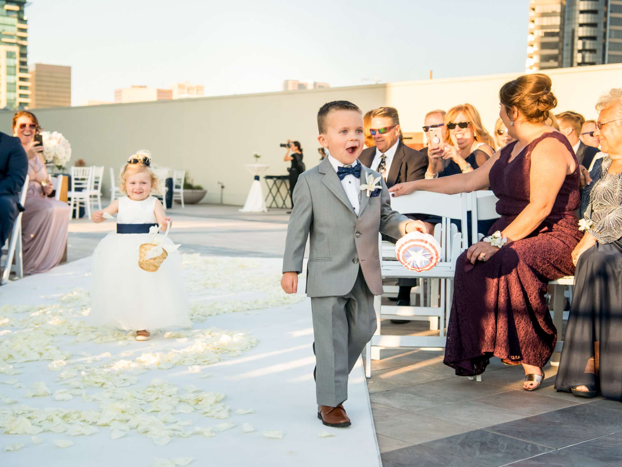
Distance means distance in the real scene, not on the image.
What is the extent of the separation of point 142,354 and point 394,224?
1934 mm

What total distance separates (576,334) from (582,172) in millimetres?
1113

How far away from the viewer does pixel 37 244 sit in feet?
24.9

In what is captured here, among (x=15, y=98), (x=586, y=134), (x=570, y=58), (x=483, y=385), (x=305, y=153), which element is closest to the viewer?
(x=483, y=385)

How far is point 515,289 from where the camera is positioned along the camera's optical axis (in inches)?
138

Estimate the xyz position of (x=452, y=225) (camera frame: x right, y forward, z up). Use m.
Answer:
(1.05, 4.92, 0.06)

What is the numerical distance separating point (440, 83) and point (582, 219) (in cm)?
1448

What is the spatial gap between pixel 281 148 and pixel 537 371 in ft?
60.3

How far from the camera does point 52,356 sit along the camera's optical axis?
157 inches

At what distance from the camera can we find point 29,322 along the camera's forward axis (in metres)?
4.91

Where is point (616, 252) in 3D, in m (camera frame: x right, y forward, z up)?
(1.62, 3.49, -0.10)

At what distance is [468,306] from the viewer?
358 centimetres

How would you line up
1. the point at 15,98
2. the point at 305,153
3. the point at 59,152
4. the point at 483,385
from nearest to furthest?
the point at 483,385
the point at 59,152
the point at 305,153
the point at 15,98

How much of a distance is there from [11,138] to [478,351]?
17.1ft

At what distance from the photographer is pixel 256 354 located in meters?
4.17

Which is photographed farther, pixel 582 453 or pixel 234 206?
pixel 234 206

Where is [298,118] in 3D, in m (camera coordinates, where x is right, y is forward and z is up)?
(-0.39, 20.98, 3.63)

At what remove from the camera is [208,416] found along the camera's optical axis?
2.99m

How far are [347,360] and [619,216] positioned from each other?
173 centimetres

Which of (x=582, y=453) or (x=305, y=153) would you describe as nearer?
(x=582, y=453)

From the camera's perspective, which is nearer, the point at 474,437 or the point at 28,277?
the point at 474,437

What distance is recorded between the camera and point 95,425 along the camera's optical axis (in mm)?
2865

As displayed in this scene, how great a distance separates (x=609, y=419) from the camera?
10.1ft
